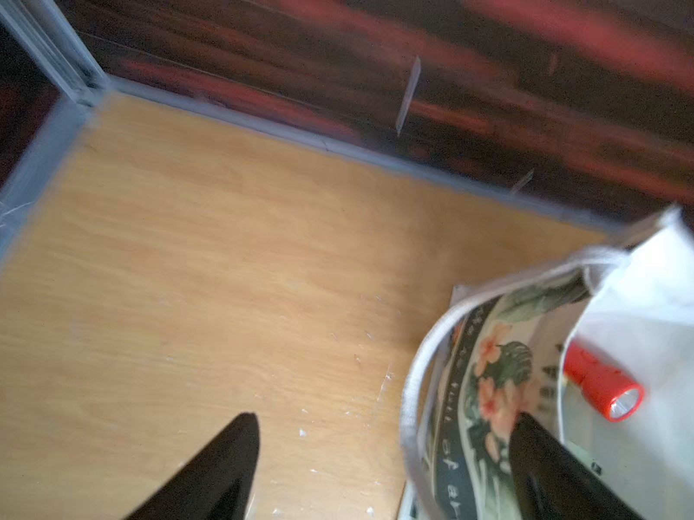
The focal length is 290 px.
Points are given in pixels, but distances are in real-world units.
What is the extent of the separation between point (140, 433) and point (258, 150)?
1.156ft

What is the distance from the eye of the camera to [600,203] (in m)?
0.451

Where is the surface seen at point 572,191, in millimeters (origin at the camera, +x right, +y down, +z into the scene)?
(365, -104, 438)

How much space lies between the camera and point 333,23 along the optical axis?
0.306 meters

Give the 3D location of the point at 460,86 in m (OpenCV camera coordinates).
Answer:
(0.134, -0.190, 0.330)

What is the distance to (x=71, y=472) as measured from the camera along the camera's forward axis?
0.305m

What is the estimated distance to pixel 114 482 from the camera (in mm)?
306

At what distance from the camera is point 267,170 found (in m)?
0.437

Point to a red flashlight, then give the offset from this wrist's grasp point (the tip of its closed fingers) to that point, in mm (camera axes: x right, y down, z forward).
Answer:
(599, 387), offset (244, 69, 173)

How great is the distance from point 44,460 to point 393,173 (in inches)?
19.74

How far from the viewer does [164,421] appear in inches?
12.80

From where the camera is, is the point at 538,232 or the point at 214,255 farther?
the point at 538,232

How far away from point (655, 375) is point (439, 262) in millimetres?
254

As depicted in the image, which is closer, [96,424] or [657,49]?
[657,49]

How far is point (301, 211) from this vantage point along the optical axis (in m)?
0.422

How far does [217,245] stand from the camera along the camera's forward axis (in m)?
0.391

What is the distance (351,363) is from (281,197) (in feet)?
0.770

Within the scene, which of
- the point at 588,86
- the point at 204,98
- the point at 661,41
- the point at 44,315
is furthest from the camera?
the point at 204,98
